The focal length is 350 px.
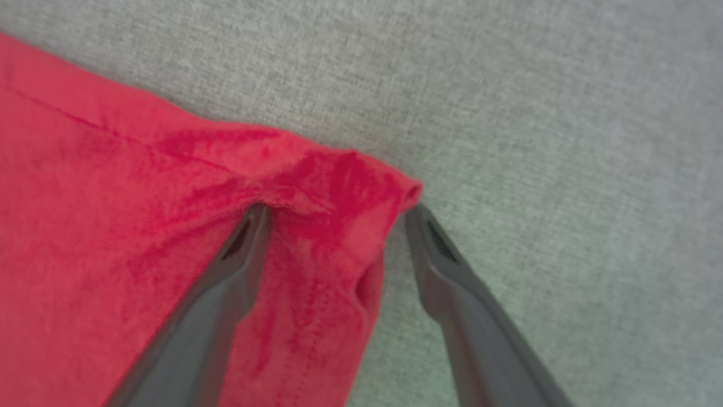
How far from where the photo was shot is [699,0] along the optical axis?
0.11 meters

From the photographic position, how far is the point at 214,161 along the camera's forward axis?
89 millimetres

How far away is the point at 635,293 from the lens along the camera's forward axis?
0.396 feet

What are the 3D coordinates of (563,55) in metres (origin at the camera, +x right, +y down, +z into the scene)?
(0.059, -0.043, 0.104)

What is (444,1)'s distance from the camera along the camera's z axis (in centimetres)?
9.6

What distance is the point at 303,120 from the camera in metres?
0.09

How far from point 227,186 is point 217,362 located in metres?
0.04

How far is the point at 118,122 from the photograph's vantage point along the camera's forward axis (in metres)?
0.08

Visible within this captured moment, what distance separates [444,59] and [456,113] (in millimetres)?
15

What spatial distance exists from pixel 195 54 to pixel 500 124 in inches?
3.40

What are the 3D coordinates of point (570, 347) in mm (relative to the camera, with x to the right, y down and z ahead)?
(69, 47, 120)

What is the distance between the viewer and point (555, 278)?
0.11 meters

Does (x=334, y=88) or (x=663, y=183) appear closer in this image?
(x=334, y=88)

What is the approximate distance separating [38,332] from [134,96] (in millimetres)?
71

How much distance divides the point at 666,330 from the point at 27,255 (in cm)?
20.3

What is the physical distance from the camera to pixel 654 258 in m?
0.12

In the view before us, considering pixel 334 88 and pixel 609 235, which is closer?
pixel 334 88

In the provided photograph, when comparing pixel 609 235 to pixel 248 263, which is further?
pixel 609 235

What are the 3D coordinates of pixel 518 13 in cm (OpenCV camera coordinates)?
(4.4, -5.4, 10.0)

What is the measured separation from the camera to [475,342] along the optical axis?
6.9 cm

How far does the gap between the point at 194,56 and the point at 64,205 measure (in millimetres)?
53
